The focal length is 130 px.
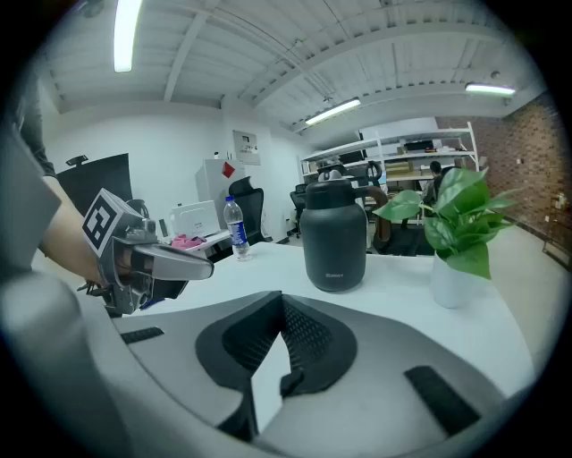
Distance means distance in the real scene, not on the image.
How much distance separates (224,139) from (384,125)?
12.268 feet

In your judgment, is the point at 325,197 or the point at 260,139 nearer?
the point at 325,197

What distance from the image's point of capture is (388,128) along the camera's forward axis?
2.454 meters

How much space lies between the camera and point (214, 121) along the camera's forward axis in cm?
161.3

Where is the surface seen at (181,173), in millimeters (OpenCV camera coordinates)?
(-1304, -674, 1400)

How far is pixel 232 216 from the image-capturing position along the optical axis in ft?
1.438

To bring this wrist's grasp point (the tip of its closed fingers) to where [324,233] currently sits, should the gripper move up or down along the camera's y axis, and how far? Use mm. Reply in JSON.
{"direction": "up", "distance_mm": 40}

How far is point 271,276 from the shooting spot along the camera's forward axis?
0.346m

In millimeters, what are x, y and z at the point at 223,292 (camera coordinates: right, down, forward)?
(-153, 165, 302)

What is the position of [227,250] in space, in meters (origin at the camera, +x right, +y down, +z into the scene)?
(-0.590, 0.244, 1.313)

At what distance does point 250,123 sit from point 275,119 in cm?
87.3

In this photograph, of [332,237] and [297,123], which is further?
[297,123]

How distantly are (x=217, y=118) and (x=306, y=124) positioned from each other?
2.160 metres

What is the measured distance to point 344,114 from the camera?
2559 millimetres

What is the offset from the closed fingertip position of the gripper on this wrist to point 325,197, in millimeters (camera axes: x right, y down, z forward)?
(79, -104, 122)

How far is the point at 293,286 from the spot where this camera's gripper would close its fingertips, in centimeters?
20.5

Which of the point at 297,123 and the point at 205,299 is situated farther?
the point at 297,123

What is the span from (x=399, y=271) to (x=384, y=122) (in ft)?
13.076

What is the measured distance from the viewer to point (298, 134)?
3.239 m

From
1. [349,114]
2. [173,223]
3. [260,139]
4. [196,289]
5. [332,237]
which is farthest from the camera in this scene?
[349,114]

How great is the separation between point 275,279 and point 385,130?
426.5 centimetres

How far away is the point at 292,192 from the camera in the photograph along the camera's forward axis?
2.534m

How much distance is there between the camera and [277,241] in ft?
8.605

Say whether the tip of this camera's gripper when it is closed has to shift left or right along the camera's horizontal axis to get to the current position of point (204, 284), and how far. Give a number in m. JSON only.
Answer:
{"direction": "left", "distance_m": 0.232}

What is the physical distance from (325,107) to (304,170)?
1583 millimetres

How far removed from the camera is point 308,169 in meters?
3.230

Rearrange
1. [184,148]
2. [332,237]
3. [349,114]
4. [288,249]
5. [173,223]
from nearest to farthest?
[332,237], [288,249], [173,223], [184,148], [349,114]
